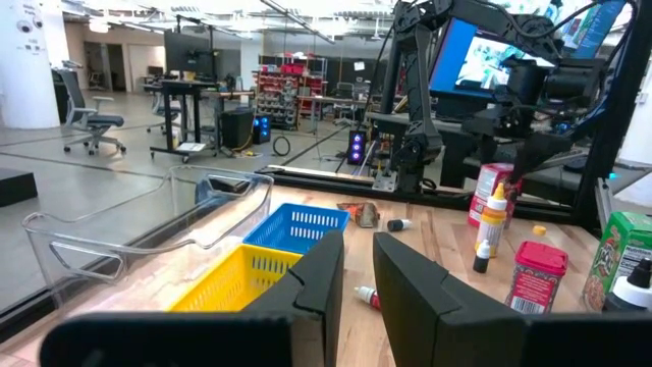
Determine if the end effector, advanced 10 cm along its pointing direction, would still be short of the green carton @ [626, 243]. Reply YES or NO.
YES
Q: lateral offset of the green carton from the end effector's fingertips. Measure in cm.
32.8 cm to the right
